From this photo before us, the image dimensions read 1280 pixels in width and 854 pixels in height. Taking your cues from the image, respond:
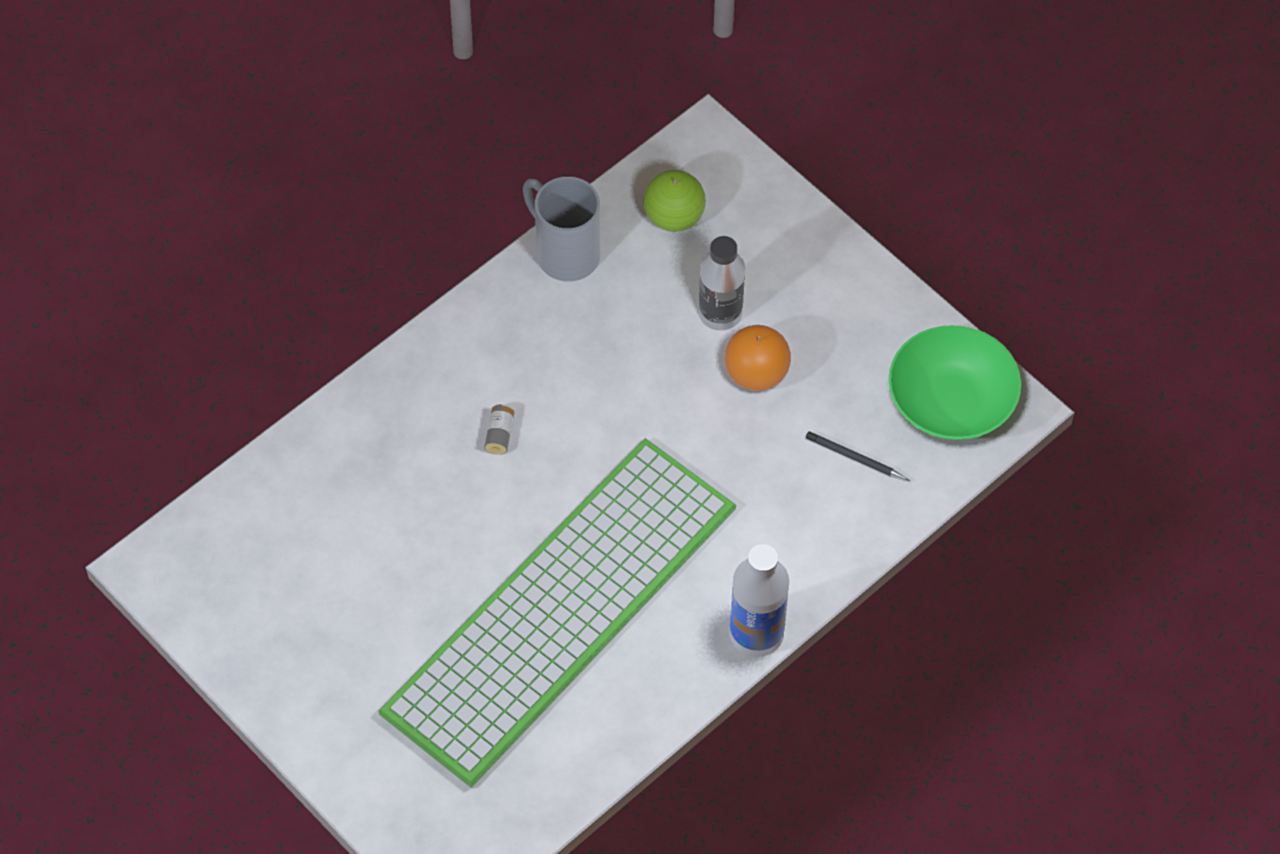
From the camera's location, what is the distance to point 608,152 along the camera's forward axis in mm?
4650

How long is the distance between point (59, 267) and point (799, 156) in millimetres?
1054

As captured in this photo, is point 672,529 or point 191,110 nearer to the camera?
point 672,529

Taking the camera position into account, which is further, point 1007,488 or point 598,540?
point 1007,488

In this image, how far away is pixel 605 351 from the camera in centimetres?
366.0

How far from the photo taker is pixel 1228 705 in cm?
422.2

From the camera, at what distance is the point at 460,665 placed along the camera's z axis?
11.302ft

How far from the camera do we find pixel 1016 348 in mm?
4491

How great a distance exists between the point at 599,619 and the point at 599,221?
47.1 cm

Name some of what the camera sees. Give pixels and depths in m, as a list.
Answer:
- battery [499, 429]: 3.579 m

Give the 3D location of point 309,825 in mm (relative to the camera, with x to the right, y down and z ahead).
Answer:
(-418, 504, 4130)

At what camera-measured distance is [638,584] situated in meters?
3.494

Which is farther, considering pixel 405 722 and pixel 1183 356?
pixel 1183 356

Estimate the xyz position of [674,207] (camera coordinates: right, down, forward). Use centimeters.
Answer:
(3.9, -24.8, 369.0)

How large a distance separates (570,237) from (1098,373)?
1.108m

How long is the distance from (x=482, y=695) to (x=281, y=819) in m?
0.792

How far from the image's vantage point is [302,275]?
4543 mm

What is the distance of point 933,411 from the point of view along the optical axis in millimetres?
3619
